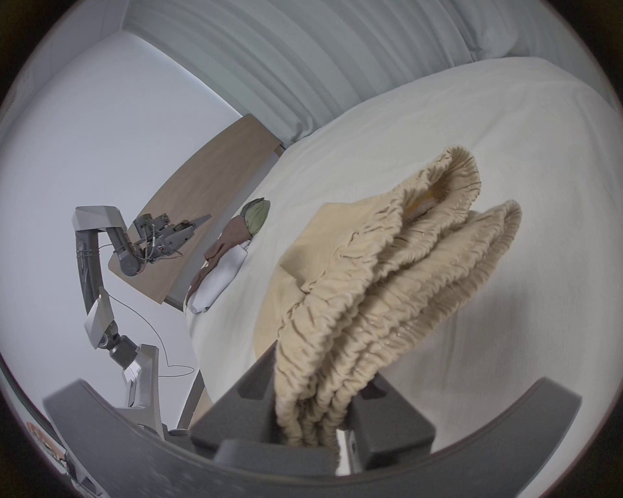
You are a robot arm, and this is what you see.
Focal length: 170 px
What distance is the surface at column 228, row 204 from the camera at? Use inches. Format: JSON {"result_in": 41.3}
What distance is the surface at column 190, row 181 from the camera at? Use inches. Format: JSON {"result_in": 34.3}
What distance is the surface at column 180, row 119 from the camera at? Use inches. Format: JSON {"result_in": 32.7}
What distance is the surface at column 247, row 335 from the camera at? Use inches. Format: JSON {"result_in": 10.6}
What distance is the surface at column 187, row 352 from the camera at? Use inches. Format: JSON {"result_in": 32.5}
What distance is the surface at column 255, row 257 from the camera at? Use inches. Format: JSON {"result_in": 17.4}
